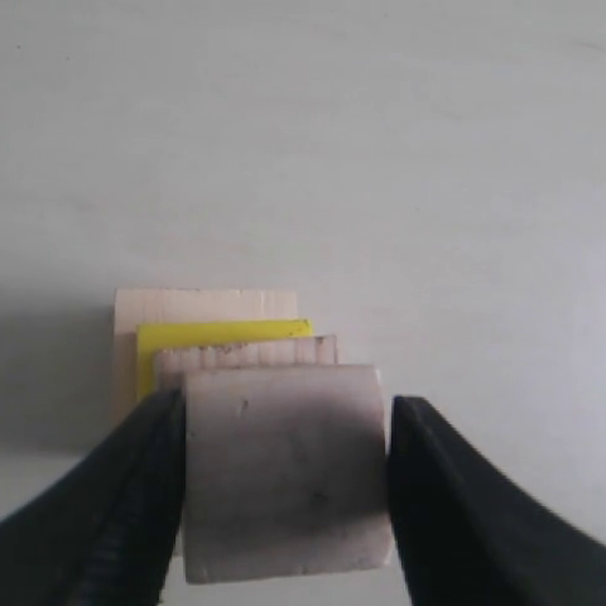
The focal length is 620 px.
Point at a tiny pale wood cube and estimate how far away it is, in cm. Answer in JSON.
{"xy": [284, 451], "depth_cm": 9.9}
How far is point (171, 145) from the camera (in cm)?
36.2
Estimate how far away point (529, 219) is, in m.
0.411
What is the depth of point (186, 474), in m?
0.113
